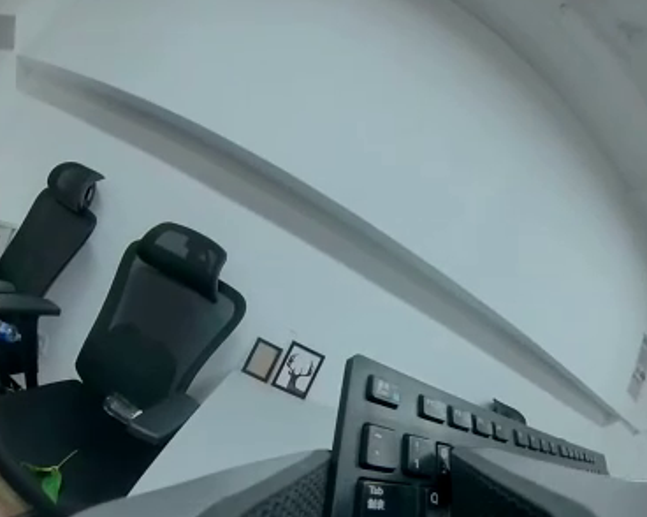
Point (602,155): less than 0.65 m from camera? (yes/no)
No.

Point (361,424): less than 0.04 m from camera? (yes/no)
No.

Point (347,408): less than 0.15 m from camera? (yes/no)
Yes.

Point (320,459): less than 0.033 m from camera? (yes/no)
No.

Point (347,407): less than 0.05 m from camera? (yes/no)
No.

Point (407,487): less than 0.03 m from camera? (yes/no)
No.

